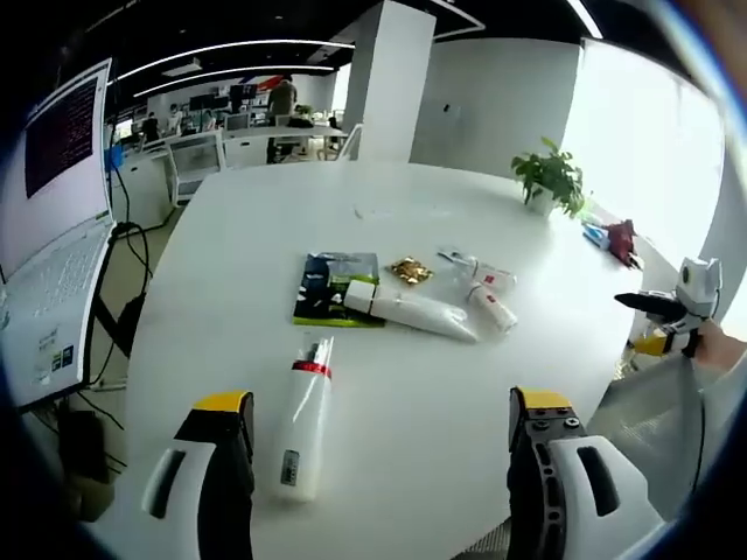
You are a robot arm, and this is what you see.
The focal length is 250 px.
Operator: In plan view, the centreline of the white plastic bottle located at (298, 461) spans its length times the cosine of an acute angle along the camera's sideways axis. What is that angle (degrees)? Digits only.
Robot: 88
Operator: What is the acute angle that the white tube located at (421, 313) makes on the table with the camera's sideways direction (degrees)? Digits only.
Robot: 11
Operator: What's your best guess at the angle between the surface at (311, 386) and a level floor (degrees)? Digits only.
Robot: 6
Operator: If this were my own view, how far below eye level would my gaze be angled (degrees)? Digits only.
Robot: 38
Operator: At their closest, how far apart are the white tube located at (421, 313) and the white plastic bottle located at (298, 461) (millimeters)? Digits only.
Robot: 64
